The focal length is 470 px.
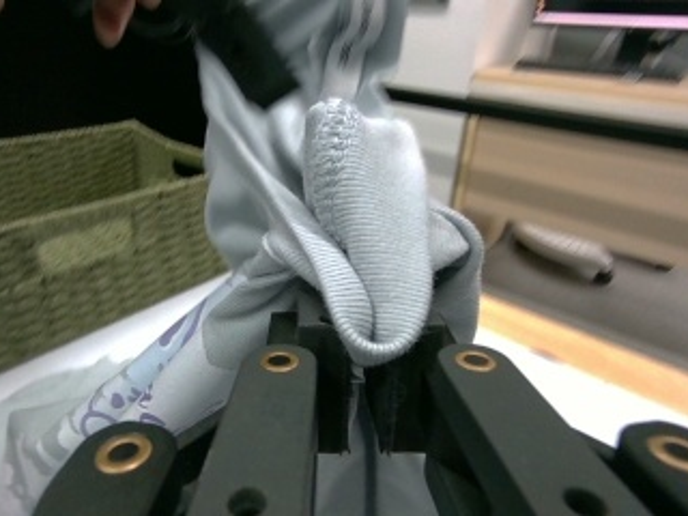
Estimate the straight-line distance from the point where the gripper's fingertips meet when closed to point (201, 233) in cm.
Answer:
39.2

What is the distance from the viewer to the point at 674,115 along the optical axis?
1.125 m

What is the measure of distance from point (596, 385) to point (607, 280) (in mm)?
1534

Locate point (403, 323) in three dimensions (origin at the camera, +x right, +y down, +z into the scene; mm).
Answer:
(10, 12, 83)

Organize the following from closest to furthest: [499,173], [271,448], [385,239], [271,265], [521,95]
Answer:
1. [271,448]
2. [385,239]
3. [271,265]
4. [521,95]
5. [499,173]

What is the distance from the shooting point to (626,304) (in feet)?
5.314

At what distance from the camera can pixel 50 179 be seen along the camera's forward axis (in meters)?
0.562

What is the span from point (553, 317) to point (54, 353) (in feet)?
4.750

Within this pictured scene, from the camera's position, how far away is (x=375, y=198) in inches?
3.58

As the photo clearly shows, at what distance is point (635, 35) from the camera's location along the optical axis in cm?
155.4

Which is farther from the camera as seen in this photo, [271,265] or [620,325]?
[620,325]

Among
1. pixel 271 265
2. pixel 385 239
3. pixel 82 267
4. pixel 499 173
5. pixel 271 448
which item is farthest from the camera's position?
pixel 499 173

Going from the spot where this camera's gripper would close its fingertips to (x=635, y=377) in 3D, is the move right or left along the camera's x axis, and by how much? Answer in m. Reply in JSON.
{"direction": "right", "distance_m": 0.265}

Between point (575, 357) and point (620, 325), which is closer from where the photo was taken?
point (575, 357)

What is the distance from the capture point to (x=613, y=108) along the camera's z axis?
119.1 cm

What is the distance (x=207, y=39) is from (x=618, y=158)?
1320 mm

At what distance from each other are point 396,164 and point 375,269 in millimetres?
23

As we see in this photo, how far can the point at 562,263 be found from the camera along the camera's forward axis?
6.040 feet

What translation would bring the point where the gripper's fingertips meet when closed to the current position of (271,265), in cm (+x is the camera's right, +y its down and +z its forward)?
(-1.8, -0.5, -0.2)

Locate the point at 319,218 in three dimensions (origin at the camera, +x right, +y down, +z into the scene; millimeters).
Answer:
(-5, -8, 97)

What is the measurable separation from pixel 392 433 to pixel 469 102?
113.9cm

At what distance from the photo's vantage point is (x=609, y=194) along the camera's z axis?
1.291 m

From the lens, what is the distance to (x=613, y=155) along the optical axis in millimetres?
1245

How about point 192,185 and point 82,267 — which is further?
point 192,185

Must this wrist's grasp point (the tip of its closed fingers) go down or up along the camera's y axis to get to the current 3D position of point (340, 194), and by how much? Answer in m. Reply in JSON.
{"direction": "up", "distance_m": 0.019}

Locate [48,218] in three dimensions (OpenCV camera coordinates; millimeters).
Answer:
(-231, -31, 347)

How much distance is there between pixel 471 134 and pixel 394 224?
1.441m
